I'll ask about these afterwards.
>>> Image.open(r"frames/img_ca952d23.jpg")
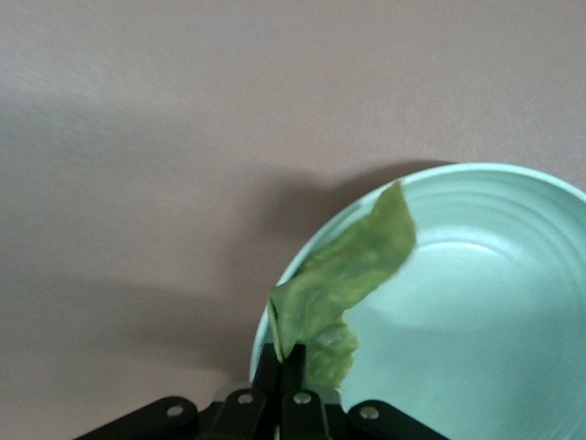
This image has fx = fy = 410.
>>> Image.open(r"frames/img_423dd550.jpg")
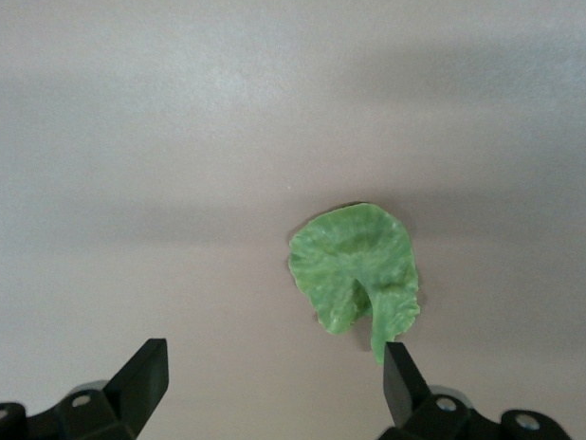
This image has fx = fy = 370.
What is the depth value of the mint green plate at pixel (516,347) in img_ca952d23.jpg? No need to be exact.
20 centimeters.
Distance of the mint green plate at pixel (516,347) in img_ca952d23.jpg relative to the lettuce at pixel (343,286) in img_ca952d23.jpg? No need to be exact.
11 centimeters.
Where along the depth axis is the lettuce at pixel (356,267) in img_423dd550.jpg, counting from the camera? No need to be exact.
30 centimeters.
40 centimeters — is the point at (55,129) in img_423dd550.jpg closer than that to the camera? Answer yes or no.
Yes.
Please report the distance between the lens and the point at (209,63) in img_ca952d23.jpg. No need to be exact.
17 centimeters.
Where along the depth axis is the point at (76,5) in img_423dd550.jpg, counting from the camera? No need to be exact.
26 centimeters.
